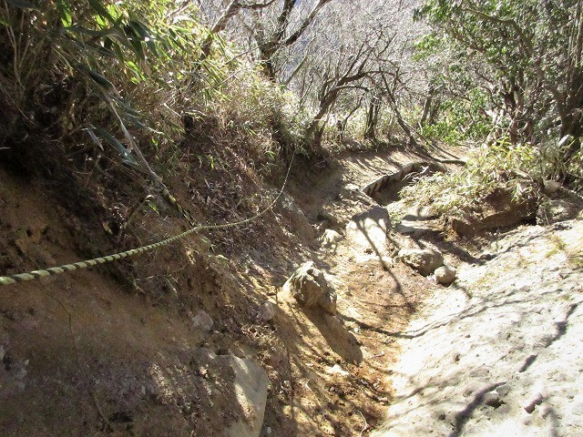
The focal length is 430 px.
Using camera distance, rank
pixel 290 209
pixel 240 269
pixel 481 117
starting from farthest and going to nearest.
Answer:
pixel 481 117 > pixel 290 209 > pixel 240 269

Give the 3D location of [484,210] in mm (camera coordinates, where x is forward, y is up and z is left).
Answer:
(5723, 102, -2546)

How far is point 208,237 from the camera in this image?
148 inches

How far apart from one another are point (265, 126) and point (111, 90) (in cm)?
421

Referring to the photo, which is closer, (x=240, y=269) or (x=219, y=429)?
(x=219, y=429)

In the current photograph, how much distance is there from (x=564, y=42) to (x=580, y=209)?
2616mm

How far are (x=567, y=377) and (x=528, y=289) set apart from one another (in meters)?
1.44

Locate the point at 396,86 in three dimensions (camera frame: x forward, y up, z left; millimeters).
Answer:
(9828, 3008, -2388)

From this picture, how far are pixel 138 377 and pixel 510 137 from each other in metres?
6.96

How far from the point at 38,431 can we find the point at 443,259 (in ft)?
15.4

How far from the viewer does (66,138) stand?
2.18 m

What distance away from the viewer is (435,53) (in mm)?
8109

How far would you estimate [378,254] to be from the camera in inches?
214

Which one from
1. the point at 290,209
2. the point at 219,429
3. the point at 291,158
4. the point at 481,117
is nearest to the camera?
the point at 219,429

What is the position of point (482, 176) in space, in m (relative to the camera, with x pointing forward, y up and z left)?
(5.98, 0.58, -2.63)

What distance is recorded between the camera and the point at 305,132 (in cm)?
775

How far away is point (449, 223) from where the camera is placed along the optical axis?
5.89m

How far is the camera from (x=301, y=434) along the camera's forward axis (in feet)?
7.89

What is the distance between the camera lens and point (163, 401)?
5.86ft

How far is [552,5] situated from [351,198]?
3.92 m

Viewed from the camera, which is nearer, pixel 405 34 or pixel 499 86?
pixel 499 86

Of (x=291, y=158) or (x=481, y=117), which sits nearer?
(x=291, y=158)

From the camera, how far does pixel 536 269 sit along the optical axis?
4.05m
